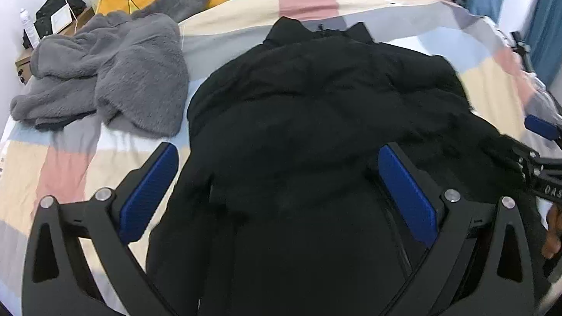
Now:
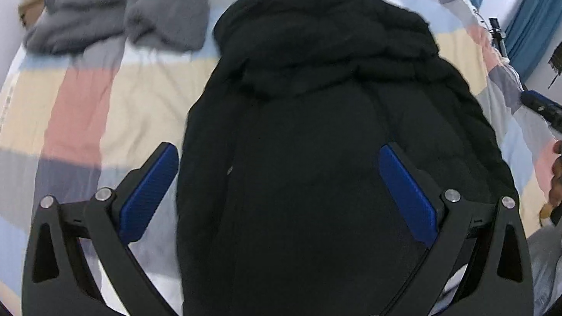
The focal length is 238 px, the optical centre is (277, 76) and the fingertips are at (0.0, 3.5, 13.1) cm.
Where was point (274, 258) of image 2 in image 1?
out of view
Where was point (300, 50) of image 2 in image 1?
[285, 155]
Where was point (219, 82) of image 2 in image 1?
[182, 201]
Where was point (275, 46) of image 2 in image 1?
[249, 152]
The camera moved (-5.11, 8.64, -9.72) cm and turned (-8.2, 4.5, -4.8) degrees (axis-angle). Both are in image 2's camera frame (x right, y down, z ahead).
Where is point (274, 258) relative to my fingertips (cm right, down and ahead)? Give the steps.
Match in image 1: out of view, so can't triangulate
Estimated depth ≈ 18.8 cm
Right of the camera ≈ -0.2 cm
Down from the camera ≈ 18.4 cm
Offset = (right, down, depth) − fingertips = (-0.2, 18.4, 18.8) − (0.0, 3.5, 13.1) = (-0.2, 14.9, 5.7) cm
Between the fingers? no
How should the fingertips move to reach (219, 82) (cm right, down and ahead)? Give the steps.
Match in image 1: (182, 201)
Lens distortion: too large to triangulate
Estimated depth ≈ 34.1 cm
Right of the camera = (x − centre x) × depth ÷ focal length = (219 − 277) × 34.1 ÷ 238 = -8.3 cm
Down from the camera = (y − centre y) × depth ÷ focal length = (82 − 76) × 34.1 ÷ 238 = 0.9 cm
Offset = (right, down, depth) − fingertips = (-8.3, 0.9, 34.1) − (0.0, 3.5, 13.1) = (-8.3, -2.6, 21.0) cm
Between the fingers? no
